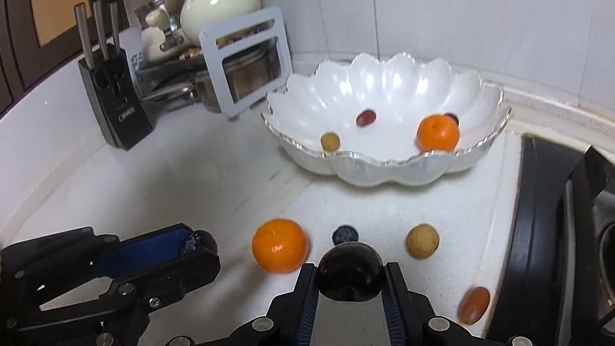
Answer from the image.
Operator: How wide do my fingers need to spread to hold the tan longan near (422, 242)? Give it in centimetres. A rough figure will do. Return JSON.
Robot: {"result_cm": 3}
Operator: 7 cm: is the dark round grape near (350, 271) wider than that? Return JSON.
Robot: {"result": false}
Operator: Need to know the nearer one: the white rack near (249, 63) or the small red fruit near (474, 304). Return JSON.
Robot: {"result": "small red fruit"}
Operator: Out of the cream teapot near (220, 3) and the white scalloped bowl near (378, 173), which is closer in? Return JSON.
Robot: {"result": "white scalloped bowl"}
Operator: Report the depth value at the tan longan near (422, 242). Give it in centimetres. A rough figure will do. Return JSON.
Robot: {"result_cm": 21}
